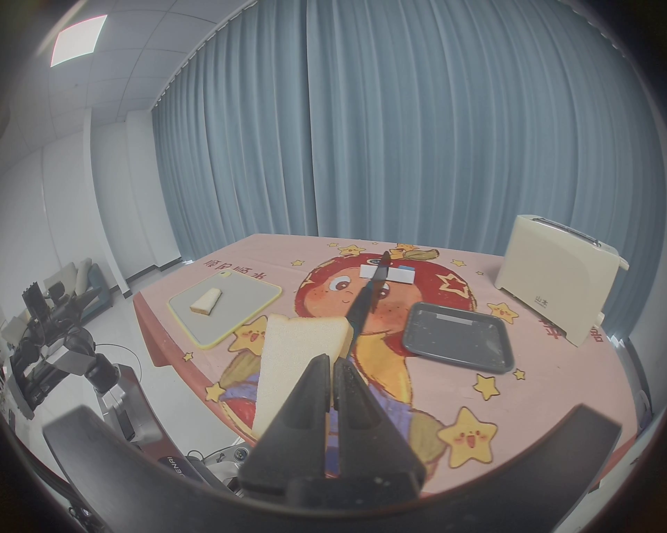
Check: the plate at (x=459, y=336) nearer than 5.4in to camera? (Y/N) N
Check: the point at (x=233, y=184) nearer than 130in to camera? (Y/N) Y
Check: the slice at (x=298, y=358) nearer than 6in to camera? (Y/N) Y
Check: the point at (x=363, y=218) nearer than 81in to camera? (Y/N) Y
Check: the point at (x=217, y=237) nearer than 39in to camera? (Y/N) N
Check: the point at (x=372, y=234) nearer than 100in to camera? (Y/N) Y
